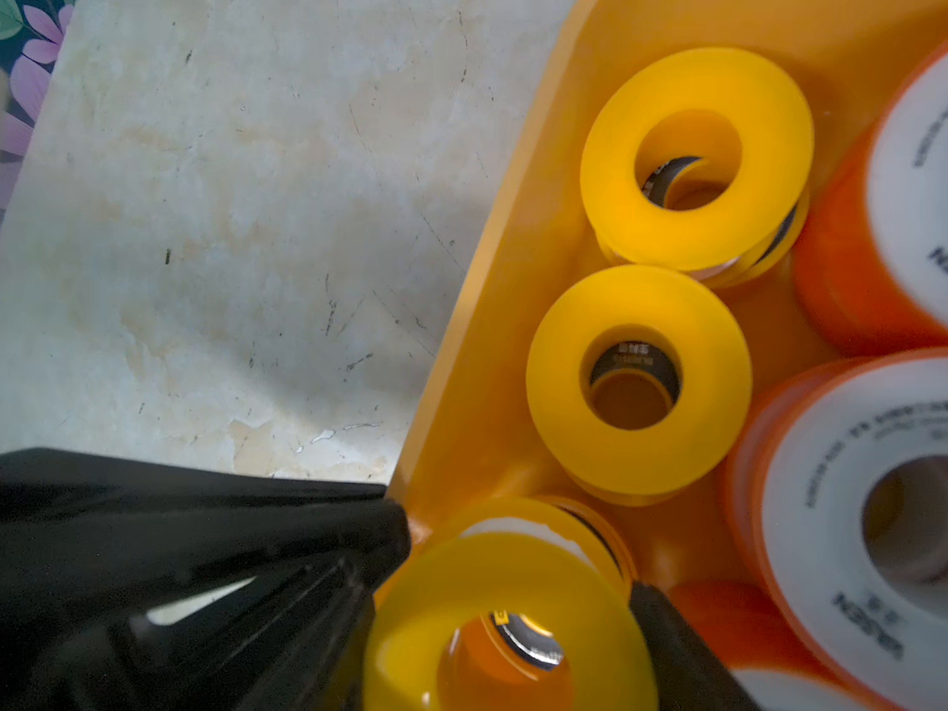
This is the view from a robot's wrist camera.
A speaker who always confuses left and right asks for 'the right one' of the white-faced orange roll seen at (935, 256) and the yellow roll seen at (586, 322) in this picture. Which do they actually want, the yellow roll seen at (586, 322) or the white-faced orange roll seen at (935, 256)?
The yellow roll.
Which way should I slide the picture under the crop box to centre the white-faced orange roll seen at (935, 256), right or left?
Left.
